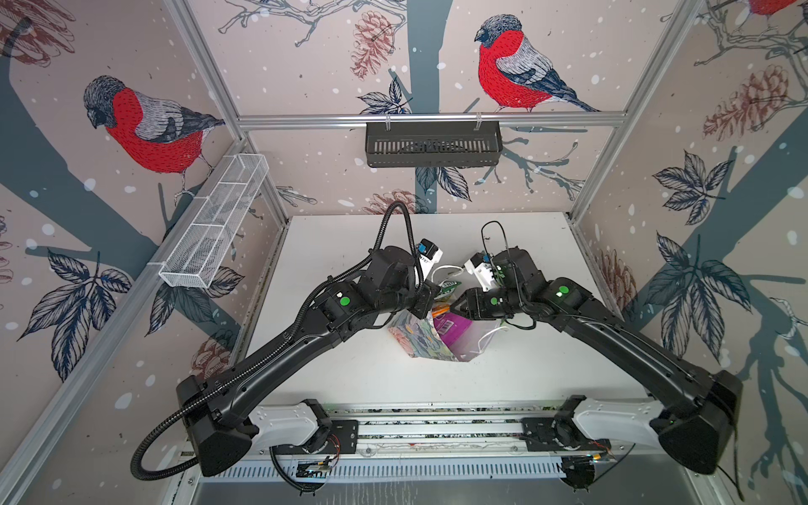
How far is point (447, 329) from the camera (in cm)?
78.8
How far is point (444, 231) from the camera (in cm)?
124.4
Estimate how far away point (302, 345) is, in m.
0.440
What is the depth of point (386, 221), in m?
0.505
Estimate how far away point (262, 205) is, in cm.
115.7
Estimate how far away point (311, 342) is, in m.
0.443
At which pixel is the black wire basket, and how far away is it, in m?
(395, 147), 0.952 m
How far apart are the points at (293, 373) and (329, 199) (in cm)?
86.1
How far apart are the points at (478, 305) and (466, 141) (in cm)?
55.9
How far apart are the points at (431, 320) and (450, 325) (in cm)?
15.9
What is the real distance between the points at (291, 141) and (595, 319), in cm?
98.6
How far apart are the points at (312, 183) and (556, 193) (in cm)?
94.8
